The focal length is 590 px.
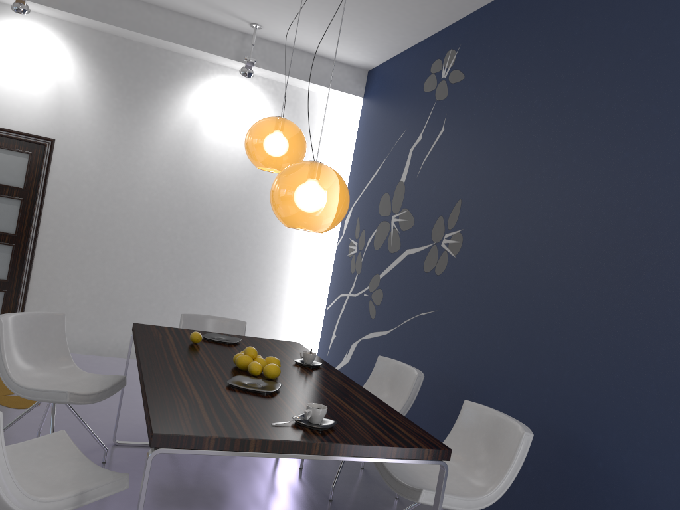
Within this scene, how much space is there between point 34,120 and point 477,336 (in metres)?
4.60

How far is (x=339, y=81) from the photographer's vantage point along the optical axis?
640 centimetres

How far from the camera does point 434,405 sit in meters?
4.19

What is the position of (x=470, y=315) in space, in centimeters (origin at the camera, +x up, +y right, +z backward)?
(-40, 88, -397)

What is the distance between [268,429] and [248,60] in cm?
441

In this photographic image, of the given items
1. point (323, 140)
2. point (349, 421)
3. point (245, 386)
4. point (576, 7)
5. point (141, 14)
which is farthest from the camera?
point (323, 140)

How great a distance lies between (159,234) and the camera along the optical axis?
241 inches

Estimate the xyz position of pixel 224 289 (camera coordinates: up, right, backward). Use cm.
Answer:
(-38, -125, -641)

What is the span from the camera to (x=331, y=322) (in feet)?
20.6

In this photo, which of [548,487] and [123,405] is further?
[123,405]

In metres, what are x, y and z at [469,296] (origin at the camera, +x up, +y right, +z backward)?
(-0.28, 0.88, -4.01)

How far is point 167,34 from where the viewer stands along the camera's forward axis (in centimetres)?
574

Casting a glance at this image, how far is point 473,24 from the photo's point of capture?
4574mm

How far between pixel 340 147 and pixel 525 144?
331cm

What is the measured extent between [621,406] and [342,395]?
1.30m

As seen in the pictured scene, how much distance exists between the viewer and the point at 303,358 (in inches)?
135

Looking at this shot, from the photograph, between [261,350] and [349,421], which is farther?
[261,350]

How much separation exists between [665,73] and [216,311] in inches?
190

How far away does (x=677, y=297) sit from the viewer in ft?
8.43

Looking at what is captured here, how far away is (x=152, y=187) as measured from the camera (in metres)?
6.07

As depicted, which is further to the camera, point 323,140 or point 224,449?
point 323,140

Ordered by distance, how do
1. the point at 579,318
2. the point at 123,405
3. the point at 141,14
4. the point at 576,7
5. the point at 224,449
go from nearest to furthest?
the point at 224,449 → the point at 579,318 → the point at 576,7 → the point at 123,405 → the point at 141,14

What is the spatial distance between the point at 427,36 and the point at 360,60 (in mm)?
1092
